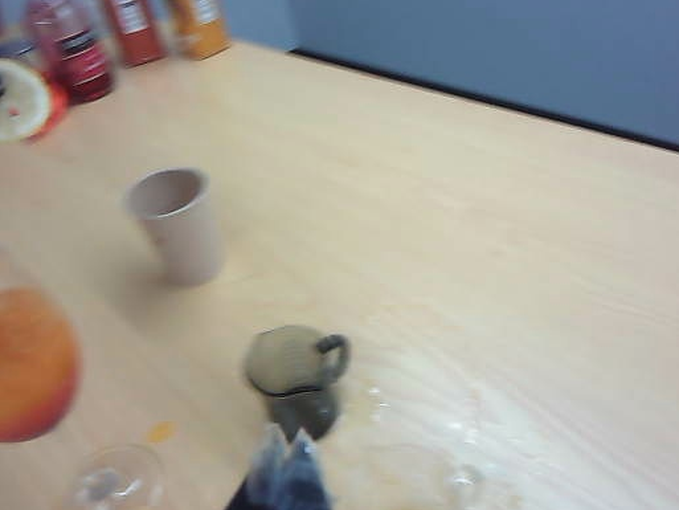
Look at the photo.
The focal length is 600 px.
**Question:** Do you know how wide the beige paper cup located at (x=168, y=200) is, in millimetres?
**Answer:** 58 millimetres

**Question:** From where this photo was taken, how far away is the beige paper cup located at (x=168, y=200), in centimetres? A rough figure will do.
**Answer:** 56 centimetres

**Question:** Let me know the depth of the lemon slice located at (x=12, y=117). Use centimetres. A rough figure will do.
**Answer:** 35 centimetres

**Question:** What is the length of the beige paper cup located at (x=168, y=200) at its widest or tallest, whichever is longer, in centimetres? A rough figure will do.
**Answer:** 11 centimetres

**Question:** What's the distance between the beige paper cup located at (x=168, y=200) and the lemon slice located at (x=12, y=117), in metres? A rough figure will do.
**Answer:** 0.22 metres

